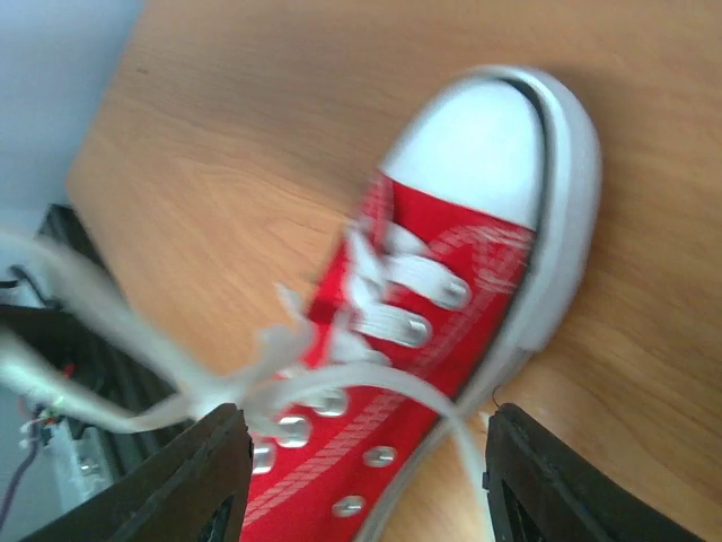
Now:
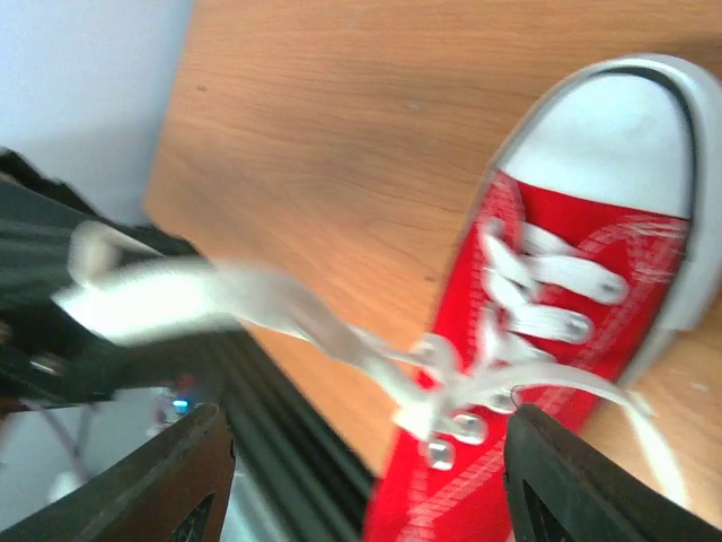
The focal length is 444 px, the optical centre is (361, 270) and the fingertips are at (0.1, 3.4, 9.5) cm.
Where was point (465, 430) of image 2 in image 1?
[286, 431]
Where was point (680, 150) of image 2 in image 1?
[535, 162]
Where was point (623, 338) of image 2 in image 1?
[462, 348]
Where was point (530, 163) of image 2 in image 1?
[405, 162]
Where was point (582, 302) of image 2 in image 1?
[424, 304]
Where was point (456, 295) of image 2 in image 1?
[325, 293]
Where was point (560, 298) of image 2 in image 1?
[404, 299]
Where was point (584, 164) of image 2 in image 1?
[449, 166]
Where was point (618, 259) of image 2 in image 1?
[464, 263]
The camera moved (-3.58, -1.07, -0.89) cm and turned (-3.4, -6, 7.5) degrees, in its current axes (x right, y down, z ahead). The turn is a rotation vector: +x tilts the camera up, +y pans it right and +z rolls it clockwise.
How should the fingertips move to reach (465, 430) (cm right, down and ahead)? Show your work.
Same point in image 1: (286, 431)
Lens distortion: small
With the camera's turn undone = (286, 431) rotated by (3.4, 6, -7.5) degrees = (353, 406)
Parallax in x = 353 − 465 = -112 px
Pixels from centre = 353 − 361 = -8 px
Depth = (focal length × move right − pixels from centre × move ahead) / parallax = (444 × (-3.58) − (-8) × (-0.89)) / (-112) = (-1589.52 − 7.12) / (-112) = -1596.64 / (-112) = 14.3 cm
Right of the camera = (x − centre x) × depth / focal length = (465 − 361) × 14.3 / 444 = 3.3 cm
Down from the camera = (y − centre y) × depth / focal length = (430 − 270) × 14.3 / 444 = 5.2 cm
From the fingertips = (right, down, depth) − fingertips = (3.3, 5.2, 14.3) − (0.1, 3.4, 9.5) = (3.2, 1.8, 4.8) cm
If I closed now, would that point be between the fingertips? no
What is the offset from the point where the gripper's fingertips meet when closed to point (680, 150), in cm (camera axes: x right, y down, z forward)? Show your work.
Same point in image 1: (535, 162)
Lens distortion: small
With the camera's turn undone = (535, 162) rotated by (3.4, 6, -7.5) degrees = (576, 101)
Parallax in x = 576 − 680 = -104 px
Pixels from centre = 576 − 361 = 215 px
Depth = (focal length × move right − pixels from centre × move ahead) / parallax = (444 × (-3.58) − 215 × (-0.89)) / (-104) = (-1589.52 − (-191.35)) / (-104) = -1398.17 / (-104) = 13.4 cm
Right of the camera ≈ 9.8 cm
Down from the camera ≈ -3.7 cm
From the fingertips = (right, down, depth) − fingertips = (9.8, -3.7, 13.4) − (0.1, 3.4, 9.5) = (9.7, -7.1, 3.9) cm
If I closed now, would that point be between the fingertips? no
